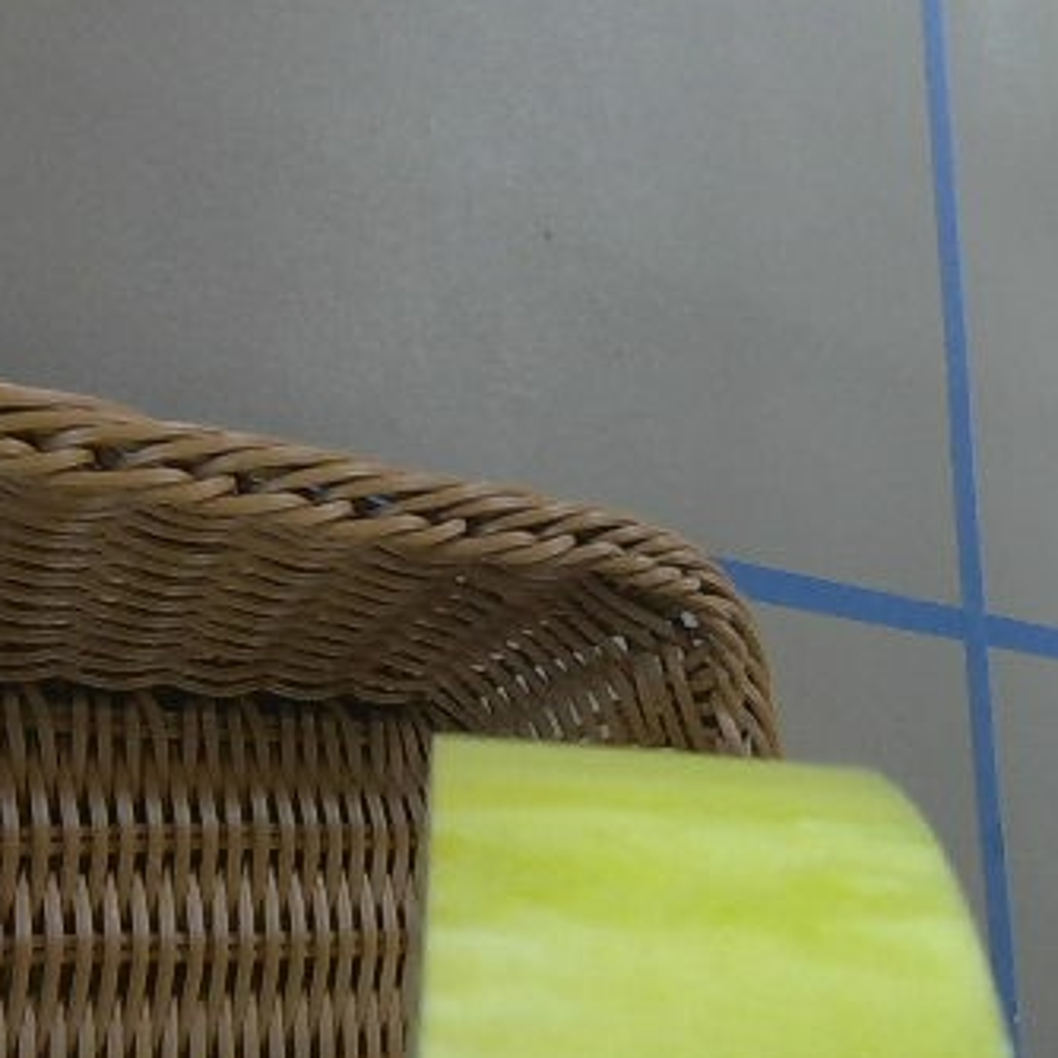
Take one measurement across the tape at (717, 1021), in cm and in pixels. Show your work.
Real size ≈ 4.9 cm
Edge pixels: (422, 1023), (1002, 1023)
Size in the image = 1002 - 422 = 580 px
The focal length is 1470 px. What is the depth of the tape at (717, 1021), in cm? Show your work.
Depth = focal length * real size / size in the image = 1470 * 4.9 / 580 = 12.4 cm
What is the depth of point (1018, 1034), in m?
0.42
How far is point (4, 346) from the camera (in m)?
0.29
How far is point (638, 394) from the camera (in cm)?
38.7
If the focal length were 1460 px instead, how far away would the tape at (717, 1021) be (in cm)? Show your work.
Depth = focal length * real size / size in the image = 1460 * 4.9 / 580 = 12.3 cm
